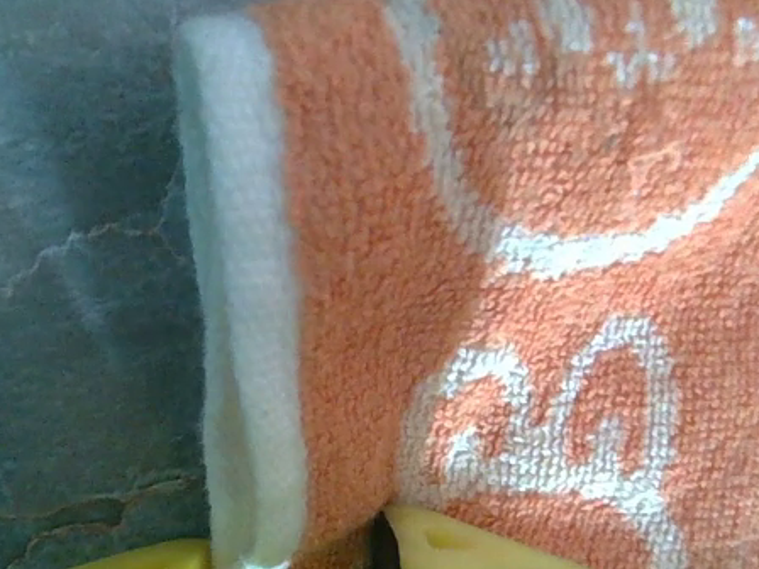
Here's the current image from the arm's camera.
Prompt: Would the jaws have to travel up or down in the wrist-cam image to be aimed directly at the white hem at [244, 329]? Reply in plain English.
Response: The answer is up.

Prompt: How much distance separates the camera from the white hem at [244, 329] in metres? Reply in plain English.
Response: It's about 0.070 m away.

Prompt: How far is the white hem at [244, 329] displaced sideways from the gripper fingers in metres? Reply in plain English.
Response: Maybe 0.005 m left.

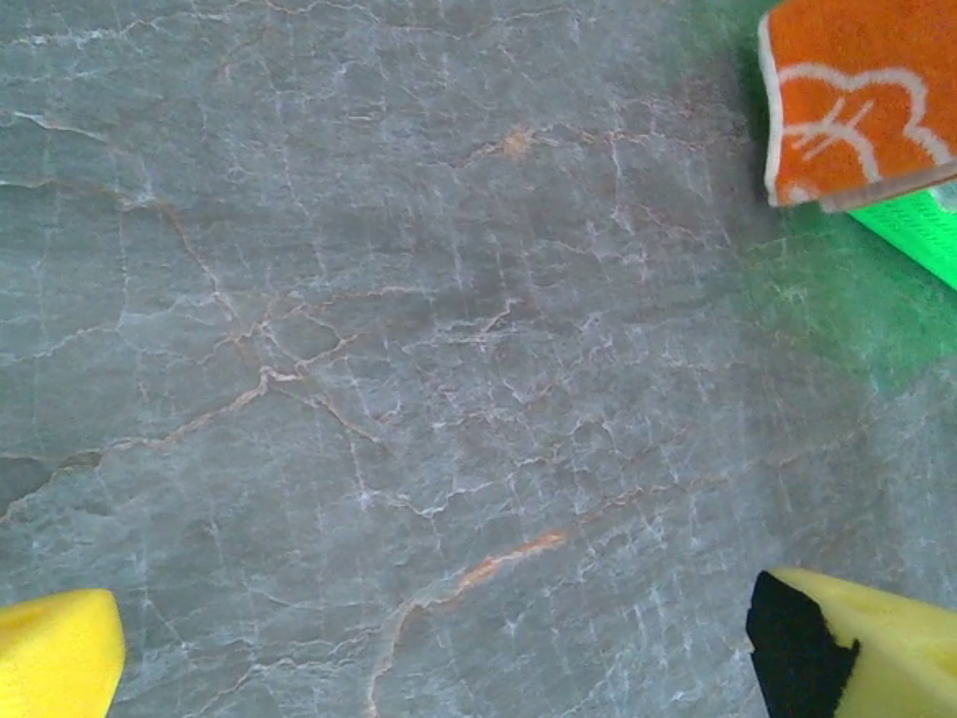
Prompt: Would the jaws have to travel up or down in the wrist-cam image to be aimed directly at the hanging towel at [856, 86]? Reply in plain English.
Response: The answer is up.

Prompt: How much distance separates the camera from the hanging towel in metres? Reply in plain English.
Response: It's about 0.334 m away.

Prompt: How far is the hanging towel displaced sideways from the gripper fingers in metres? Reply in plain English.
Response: Maybe 0.220 m right.

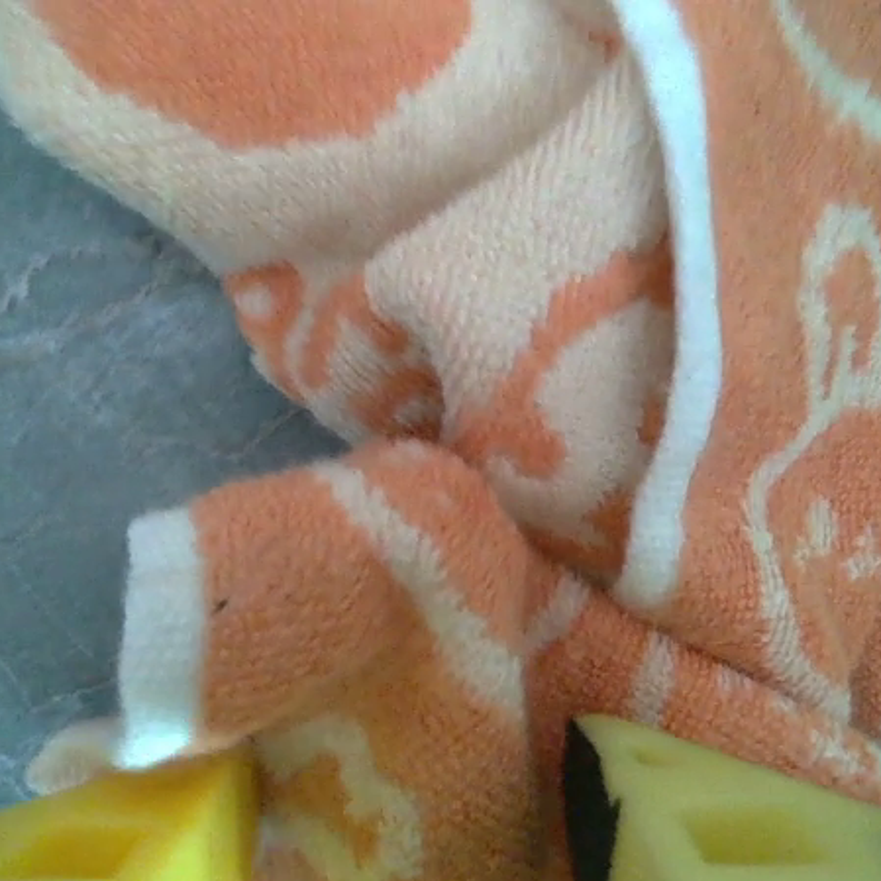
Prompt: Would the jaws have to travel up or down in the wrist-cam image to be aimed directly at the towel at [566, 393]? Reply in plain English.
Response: The answer is up.

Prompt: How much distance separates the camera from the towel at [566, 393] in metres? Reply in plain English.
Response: It's about 0.078 m away.

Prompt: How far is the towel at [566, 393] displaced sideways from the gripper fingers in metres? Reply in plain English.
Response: Maybe 0.016 m right.

